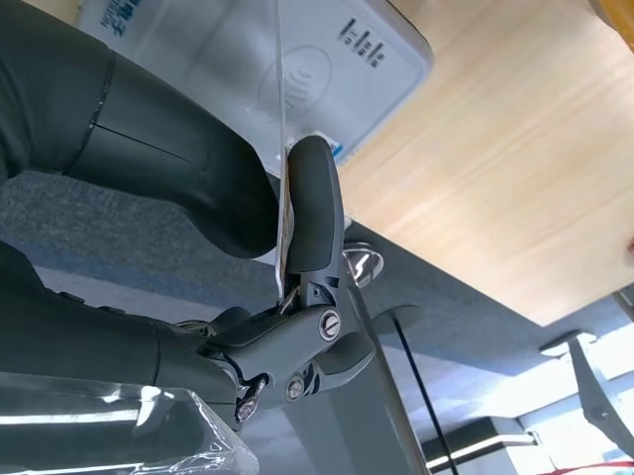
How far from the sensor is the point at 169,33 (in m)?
0.152

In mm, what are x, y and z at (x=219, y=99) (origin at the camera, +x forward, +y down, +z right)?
(172, -56, -40)

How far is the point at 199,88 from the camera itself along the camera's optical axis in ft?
0.551

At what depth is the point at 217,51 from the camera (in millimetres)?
158

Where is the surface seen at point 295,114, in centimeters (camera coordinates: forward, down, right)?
(18.4, -5.3, -0.9)

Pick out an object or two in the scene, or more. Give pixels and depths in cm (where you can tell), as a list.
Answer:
- white reader [263,59]: 16.2 cm
- card [283,228]

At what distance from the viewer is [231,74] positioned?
0.165 m

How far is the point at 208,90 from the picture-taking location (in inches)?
6.65

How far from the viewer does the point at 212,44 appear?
0.512ft

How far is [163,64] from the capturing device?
16.0 centimetres

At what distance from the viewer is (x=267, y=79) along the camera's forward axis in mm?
168
